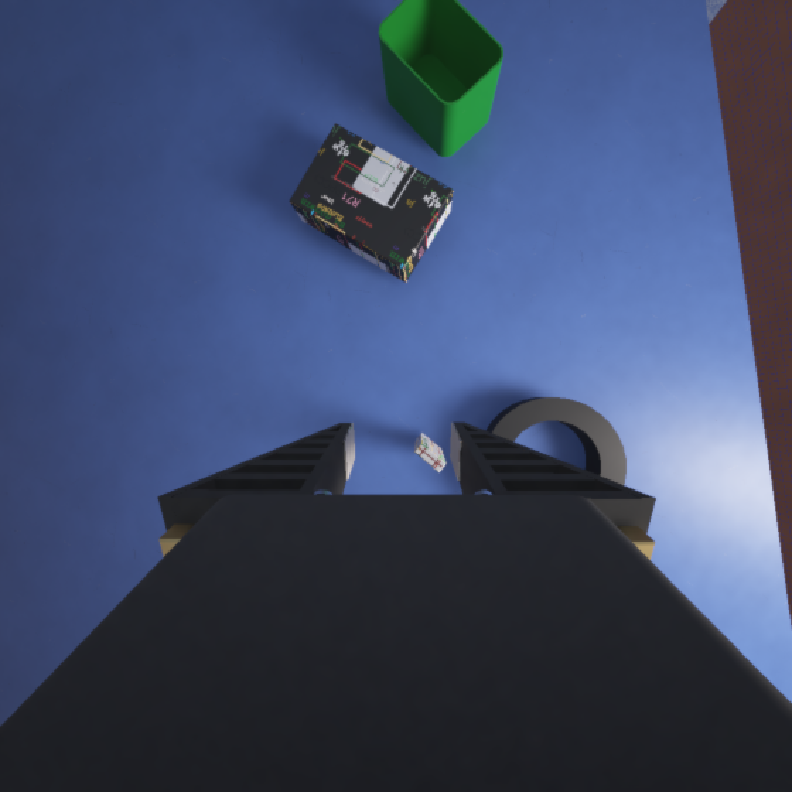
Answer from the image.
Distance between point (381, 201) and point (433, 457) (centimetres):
22.1 cm
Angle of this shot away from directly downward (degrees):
5°
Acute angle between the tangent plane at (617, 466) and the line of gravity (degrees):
90°
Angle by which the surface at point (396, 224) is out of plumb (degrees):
90°
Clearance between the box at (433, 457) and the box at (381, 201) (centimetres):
14.4 cm
